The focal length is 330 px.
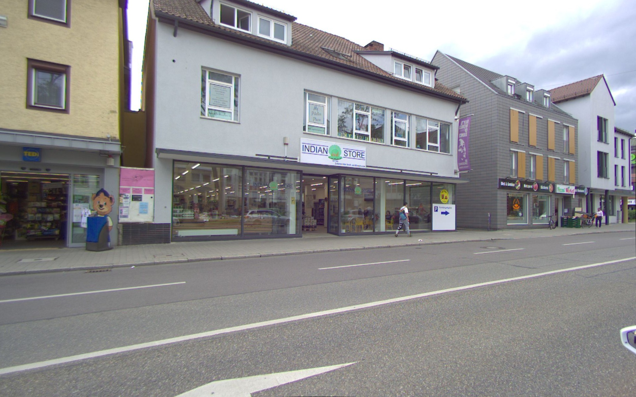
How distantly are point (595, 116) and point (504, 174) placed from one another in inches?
665

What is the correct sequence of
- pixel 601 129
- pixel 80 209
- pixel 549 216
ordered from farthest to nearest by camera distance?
pixel 601 129, pixel 549 216, pixel 80 209

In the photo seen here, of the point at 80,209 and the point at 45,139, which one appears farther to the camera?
the point at 80,209

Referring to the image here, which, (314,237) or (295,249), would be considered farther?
(314,237)

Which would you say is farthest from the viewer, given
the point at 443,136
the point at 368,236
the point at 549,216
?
the point at 549,216

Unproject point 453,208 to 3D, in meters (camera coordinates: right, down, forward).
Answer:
(10.20, 0.53, 24.89)

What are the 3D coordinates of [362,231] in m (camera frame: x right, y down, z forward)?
(2.15, 1.48, 16.74)

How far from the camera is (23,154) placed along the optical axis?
979cm

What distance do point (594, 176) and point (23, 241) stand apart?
40.7 m

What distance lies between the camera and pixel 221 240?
1256cm

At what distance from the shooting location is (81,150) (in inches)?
418

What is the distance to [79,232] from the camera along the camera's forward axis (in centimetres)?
1098

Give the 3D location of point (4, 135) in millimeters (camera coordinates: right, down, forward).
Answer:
(-8825, -1751, 9118)

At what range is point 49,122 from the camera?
33.9 feet

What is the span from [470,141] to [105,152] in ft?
73.6

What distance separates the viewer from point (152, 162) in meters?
11.8

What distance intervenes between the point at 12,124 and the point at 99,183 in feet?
8.97

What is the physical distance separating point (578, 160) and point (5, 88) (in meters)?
39.0

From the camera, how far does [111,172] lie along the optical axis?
11.1 m

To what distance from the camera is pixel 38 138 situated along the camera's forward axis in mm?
9481

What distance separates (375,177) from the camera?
18.1m

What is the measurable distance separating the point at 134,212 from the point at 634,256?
15.7m

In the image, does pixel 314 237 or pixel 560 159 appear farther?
pixel 560 159
